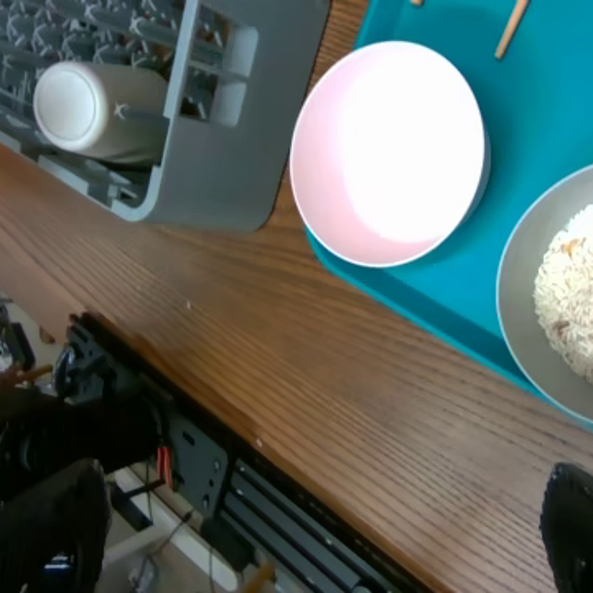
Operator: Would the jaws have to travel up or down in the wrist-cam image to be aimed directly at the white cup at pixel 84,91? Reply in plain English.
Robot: Needs to go up.
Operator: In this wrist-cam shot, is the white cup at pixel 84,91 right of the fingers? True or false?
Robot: False.
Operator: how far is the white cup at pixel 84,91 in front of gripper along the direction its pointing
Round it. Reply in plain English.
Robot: About 0.29 meters.
